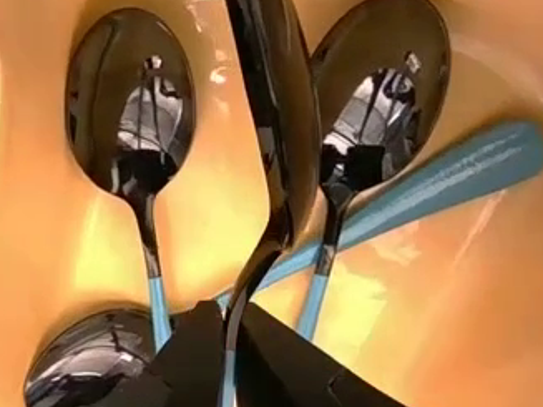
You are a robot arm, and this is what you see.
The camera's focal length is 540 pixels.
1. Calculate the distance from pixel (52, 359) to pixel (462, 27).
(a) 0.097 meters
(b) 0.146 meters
(b)
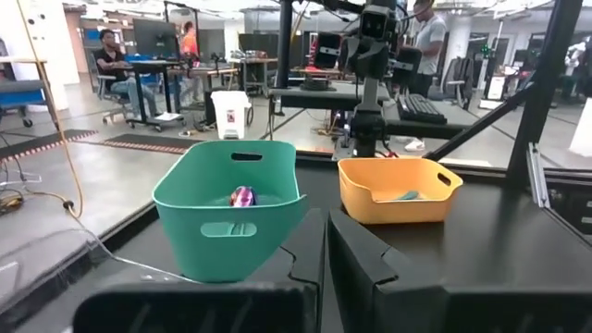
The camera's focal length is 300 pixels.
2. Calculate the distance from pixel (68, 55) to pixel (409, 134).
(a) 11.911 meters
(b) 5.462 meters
(b)
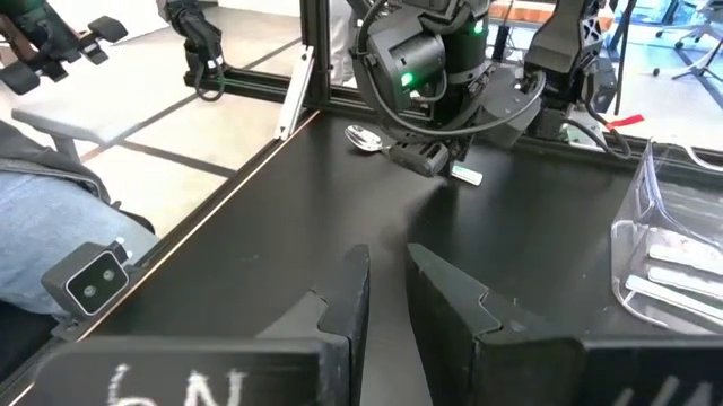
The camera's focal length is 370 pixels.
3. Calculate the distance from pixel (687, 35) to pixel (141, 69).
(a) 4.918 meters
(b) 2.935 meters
(a)
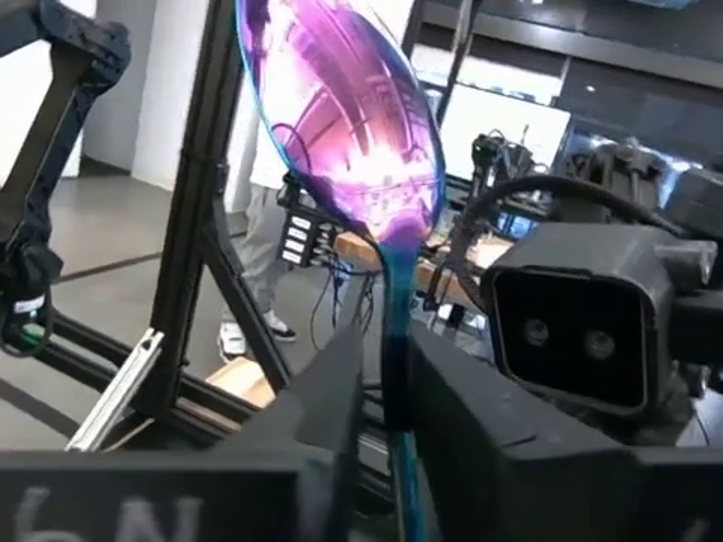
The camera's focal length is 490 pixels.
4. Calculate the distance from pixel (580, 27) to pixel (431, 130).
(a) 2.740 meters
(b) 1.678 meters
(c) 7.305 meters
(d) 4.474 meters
(d)
